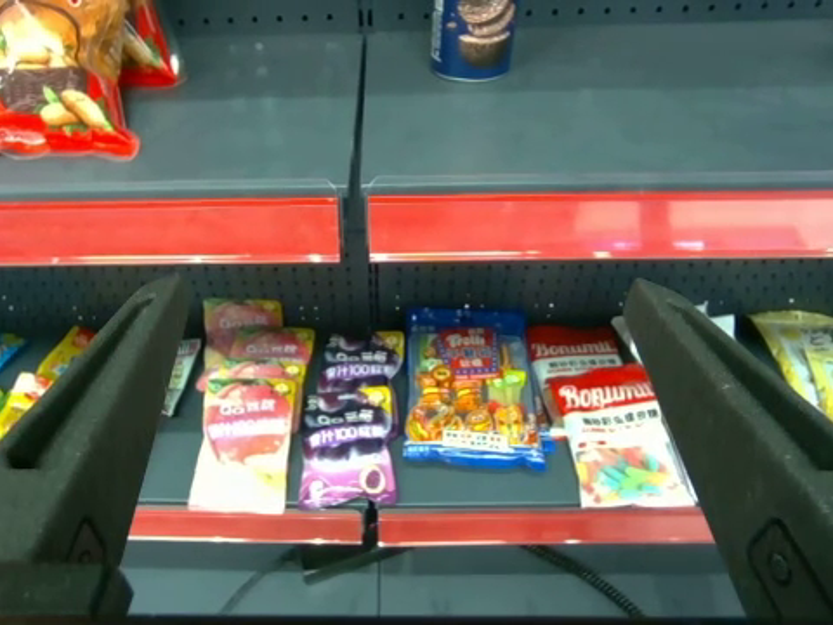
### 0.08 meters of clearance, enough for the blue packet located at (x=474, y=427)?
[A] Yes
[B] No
[B]

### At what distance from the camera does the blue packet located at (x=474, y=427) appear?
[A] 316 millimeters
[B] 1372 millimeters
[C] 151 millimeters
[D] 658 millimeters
[D]

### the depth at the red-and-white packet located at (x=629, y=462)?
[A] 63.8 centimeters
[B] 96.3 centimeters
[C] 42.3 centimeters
[A]

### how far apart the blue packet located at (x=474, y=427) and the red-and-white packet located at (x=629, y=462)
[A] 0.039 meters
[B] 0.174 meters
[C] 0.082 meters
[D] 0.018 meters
[B]

